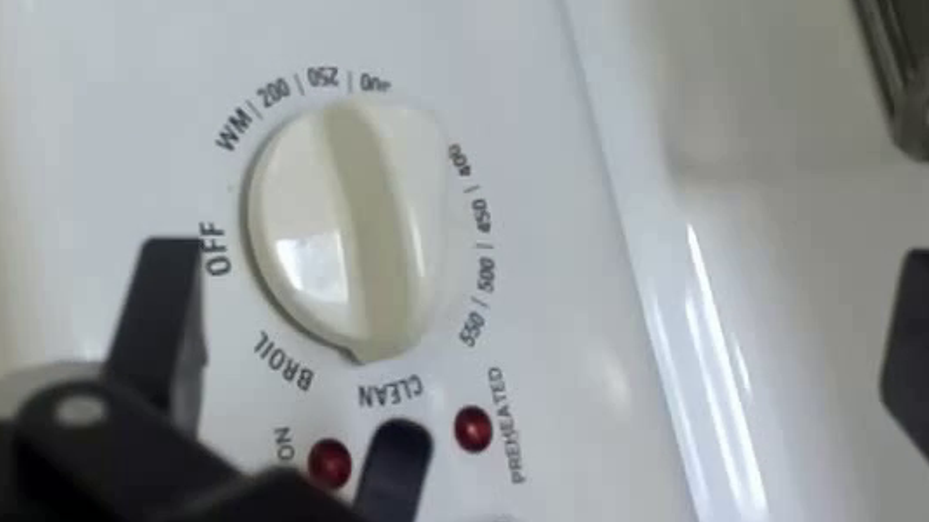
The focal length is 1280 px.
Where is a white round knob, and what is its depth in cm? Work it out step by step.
Position in the image: (354, 174)
Endpoints: (333, 346), (356, 100)
Apparent span = √((356 − 333)² + (346 − 100)²) = 247 px
Real span ≈ 5.2 cm
Distance = focal length × real span / apparent span = 1280 × 5.2 / 247 = 26.9 cm
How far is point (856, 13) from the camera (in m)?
0.401
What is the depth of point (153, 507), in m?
0.097
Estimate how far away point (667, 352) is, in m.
0.412
